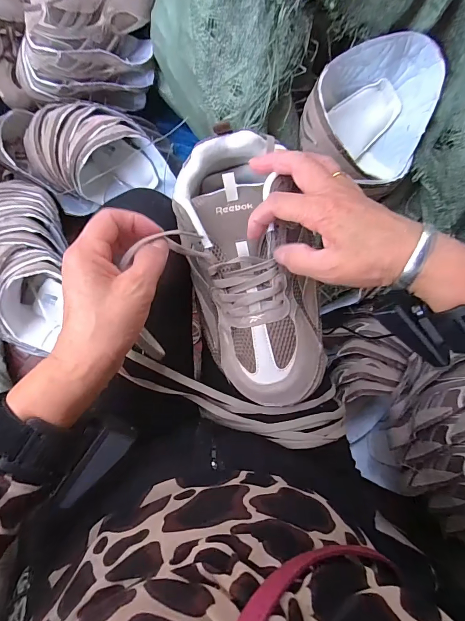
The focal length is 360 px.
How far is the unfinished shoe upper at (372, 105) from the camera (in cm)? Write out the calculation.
Opposite edges: (416, 32), (346, 173)
Physical size ≈ 24.4 cm
Size in the image = √((416 − 346)² + (173 − 32)²) = 157 px
Distance from the camera = focal length × physical size ÷ size in the image = 360 × 24.4 ÷ 157 = 55.9 cm
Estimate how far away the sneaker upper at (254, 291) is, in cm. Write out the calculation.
Opposite edges: (221, 134), (284, 405)
Physical size ≈ 26.7 cm
Size in the image = √((284 − 221)² + (405 − 134)²) = 278 px
Distance from the camera = focal length × physical size ÷ size in the image = 360 × 26.7 ÷ 278 = 34.6 cm
